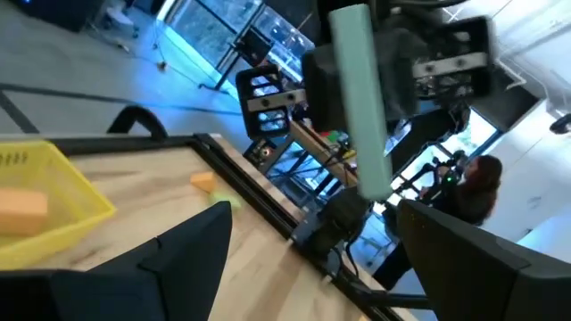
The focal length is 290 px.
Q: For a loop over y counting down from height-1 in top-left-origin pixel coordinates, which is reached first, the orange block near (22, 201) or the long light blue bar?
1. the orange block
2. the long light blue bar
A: 1. the orange block
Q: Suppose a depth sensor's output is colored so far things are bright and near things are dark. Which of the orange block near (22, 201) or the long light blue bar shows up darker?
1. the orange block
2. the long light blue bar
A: 2. the long light blue bar
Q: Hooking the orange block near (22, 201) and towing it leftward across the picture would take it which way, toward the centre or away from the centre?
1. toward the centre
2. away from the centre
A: 2. away from the centre
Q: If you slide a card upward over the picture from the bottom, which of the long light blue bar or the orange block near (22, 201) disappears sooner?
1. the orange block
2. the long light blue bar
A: 1. the orange block
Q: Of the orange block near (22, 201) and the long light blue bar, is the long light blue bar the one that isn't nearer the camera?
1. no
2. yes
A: 1. no
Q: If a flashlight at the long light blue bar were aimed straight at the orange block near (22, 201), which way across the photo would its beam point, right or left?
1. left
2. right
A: 1. left
